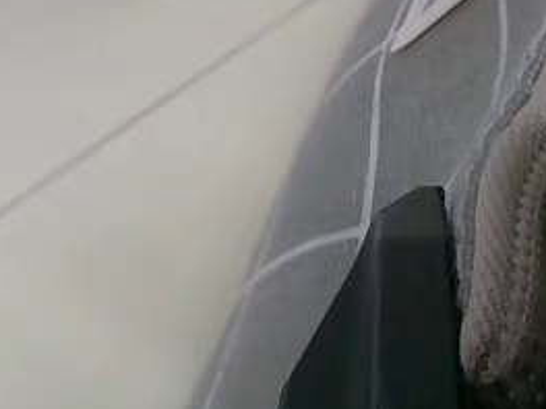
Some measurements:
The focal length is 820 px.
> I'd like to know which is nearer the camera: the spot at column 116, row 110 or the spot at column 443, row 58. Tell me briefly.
The spot at column 443, row 58 is closer.
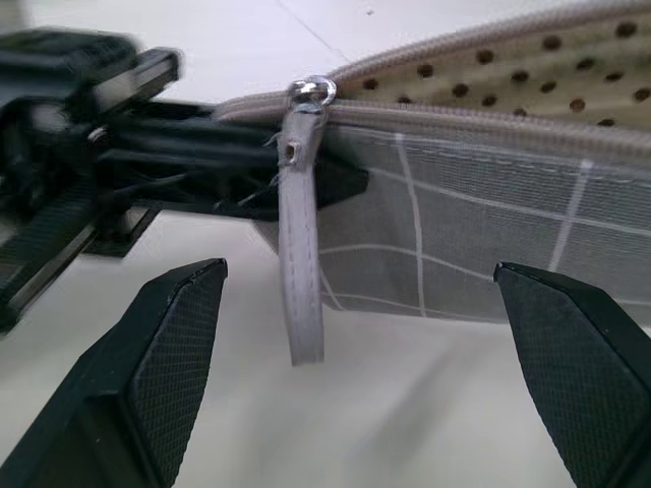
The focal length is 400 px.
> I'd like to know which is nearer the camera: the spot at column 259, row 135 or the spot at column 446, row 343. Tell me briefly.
The spot at column 259, row 135 is closer.
